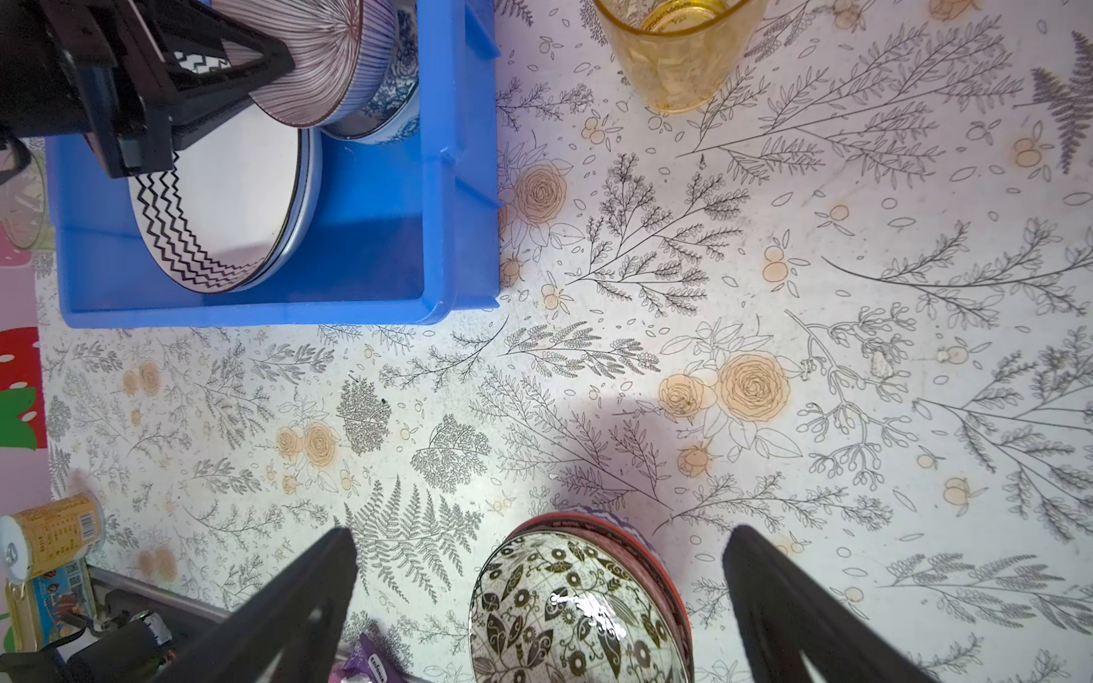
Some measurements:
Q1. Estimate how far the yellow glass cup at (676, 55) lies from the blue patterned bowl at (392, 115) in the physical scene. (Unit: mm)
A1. 170 mm

